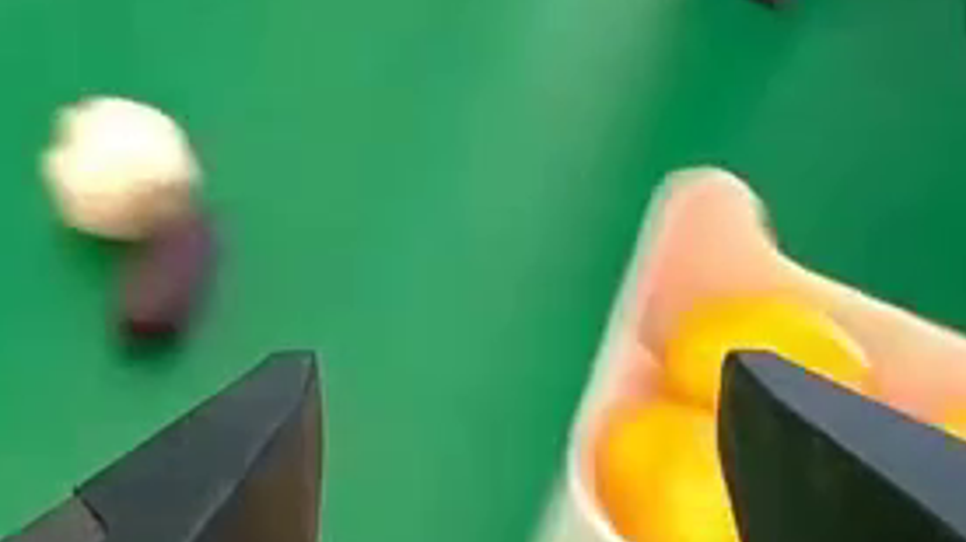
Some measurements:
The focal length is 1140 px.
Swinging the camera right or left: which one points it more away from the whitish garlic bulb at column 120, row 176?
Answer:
Right
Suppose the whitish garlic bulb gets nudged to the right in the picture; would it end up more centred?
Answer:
Yes
